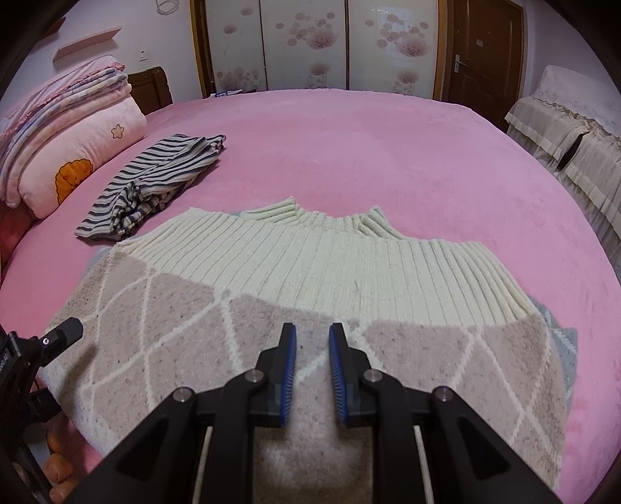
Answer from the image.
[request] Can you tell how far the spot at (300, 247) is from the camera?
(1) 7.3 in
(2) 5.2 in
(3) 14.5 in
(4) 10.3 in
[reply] 1
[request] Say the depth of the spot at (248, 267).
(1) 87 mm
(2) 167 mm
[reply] 2
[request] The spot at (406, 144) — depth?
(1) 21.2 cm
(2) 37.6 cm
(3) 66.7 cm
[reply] 2
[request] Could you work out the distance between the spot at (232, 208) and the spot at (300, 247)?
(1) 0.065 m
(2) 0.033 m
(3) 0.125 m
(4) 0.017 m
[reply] 3
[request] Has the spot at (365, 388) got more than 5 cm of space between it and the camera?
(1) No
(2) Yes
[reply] 2
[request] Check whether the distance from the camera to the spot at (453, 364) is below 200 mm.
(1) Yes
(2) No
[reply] 1
